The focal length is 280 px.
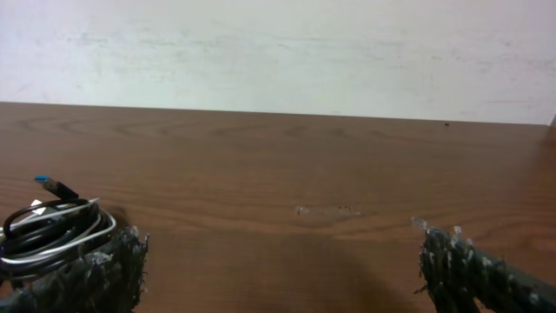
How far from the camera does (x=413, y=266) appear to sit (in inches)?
11.35

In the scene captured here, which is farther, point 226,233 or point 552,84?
point 552,84

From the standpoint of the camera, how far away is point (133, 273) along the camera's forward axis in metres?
0.091

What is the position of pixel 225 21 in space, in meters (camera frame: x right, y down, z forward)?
(-0.094, -0.253, 0.532)

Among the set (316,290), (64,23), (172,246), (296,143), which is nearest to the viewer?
(316,290)

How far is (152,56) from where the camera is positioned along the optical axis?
0.571 m

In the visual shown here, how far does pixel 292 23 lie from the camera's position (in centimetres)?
52.8

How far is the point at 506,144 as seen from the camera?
20.55 inches

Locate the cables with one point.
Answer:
(53, 234)

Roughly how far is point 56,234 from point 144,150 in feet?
0.756

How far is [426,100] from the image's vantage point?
0.587m

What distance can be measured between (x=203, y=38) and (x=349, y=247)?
46.4 cm

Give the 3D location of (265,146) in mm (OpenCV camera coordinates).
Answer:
(-17, -15, 494)

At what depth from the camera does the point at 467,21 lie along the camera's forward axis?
0.511m

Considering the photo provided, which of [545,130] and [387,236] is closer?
[387,236]

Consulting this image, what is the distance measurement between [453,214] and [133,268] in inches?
15.07

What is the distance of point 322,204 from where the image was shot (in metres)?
0.367

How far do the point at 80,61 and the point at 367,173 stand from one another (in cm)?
61.3
